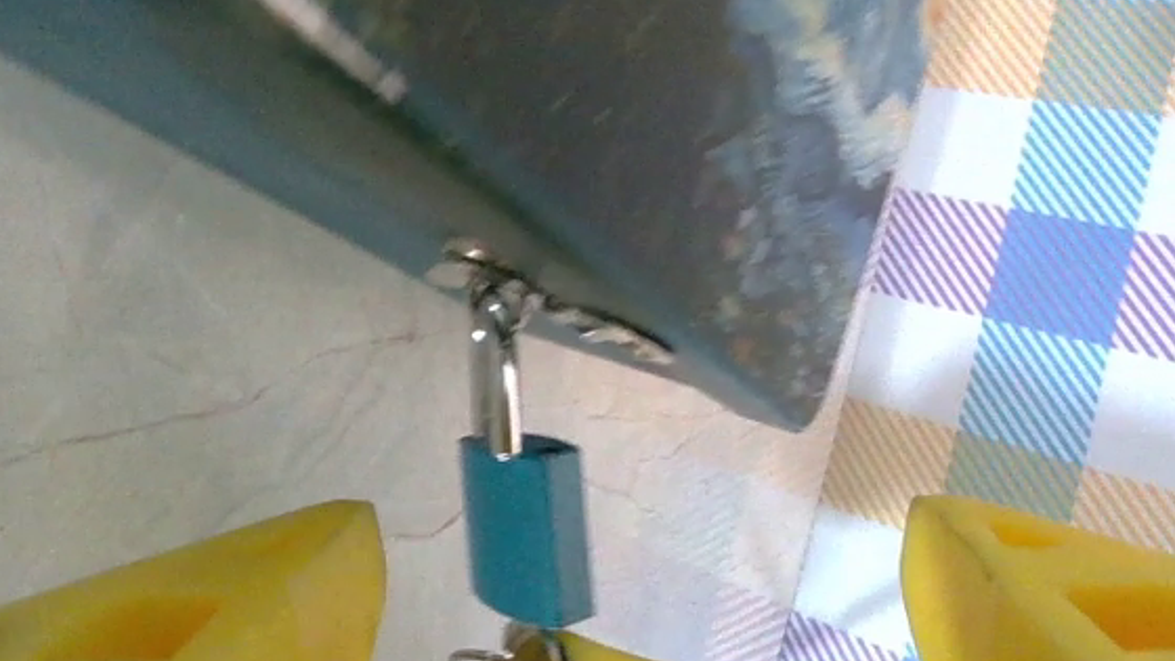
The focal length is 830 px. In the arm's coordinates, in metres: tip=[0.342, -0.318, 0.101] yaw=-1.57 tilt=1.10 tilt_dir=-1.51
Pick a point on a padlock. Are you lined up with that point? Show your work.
Padlock: at (525, 523)
Going straight down, the gripper lands at: (185, 373)
Error right in the image ≈ 0.011 m
Error up in the image ≈ -0.016 m
Image right, in the arm's axes = (cos(yaw), sin(yaw)) = (cos(-1.57), sin(-1.57)) = (0.001, -1.000)
Image up, in the arm's axes = (-sin(yaw), cos(yaw)) = (1.000, 0.001)
Move = error right × image right + error up × image up = 0.011 × (0.001, -1.000) + (-0.016) × (1.000, 0.001) = (-0.016, -0.011) m
Target = tip + move = (0.342, -0.318) + (-0.016, -0.011) = (0.326, -0.329) m
Distance to move = √((-0.016)² + (-0.011)²) = 0.019 m
Lined up (within 0.02 m)? 0.019 < 0.02, so yes
